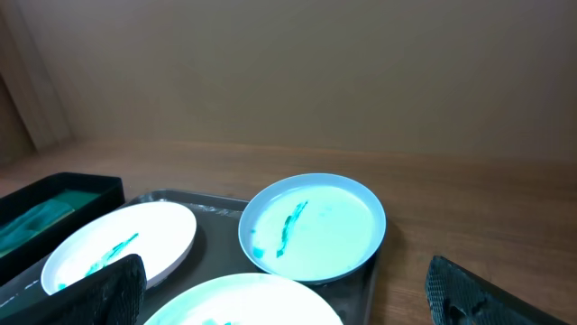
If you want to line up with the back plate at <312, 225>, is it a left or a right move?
Right.
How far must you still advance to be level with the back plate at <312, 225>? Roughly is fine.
10 in.
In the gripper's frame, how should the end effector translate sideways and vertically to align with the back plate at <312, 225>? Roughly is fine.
1 in right, 6 in down.
